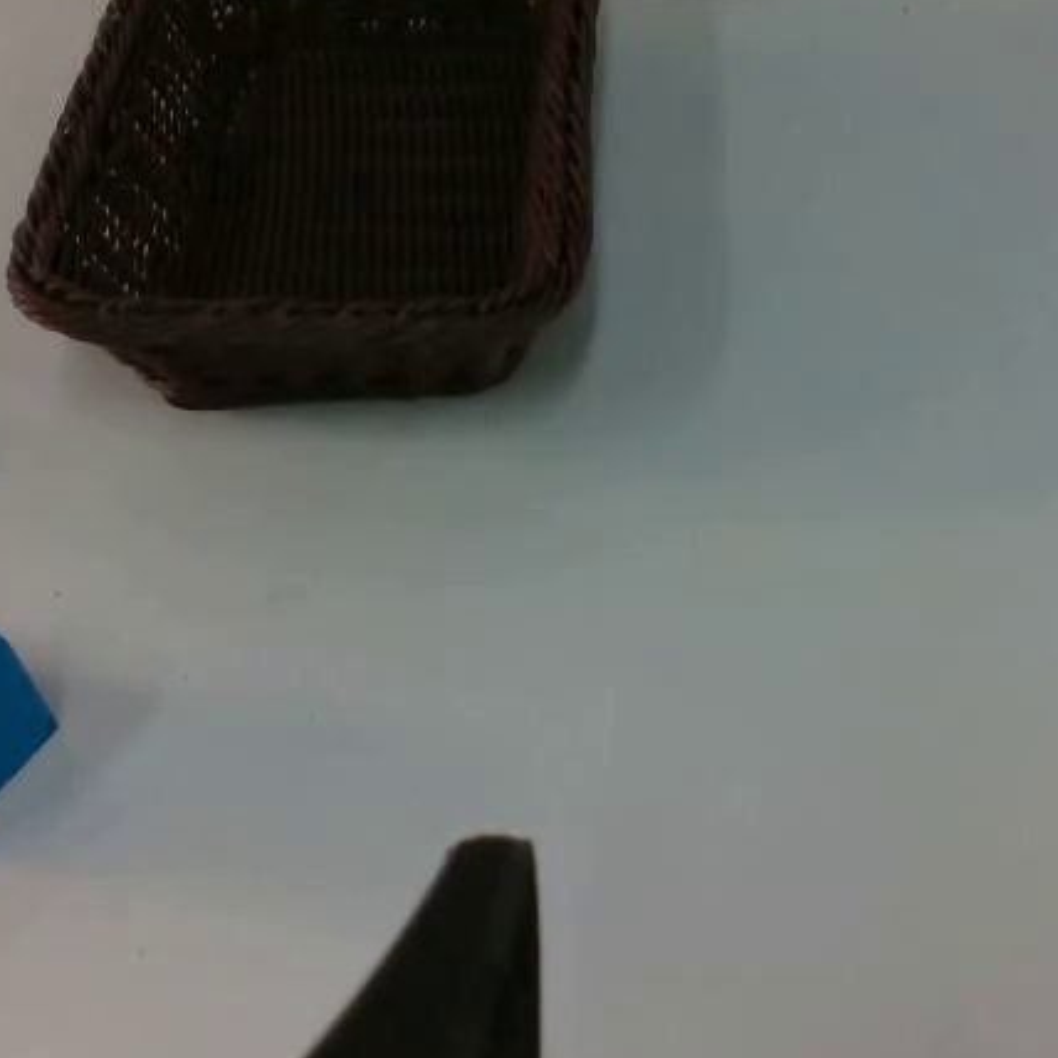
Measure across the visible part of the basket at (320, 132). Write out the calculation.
Actual size ≈ 19.5 cm
Opposite edges: (45, 153), (592, 153)
Apparent size = 592 - 45 = 547 px
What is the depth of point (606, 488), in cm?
52.4
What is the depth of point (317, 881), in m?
0.432
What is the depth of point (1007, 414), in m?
0.538
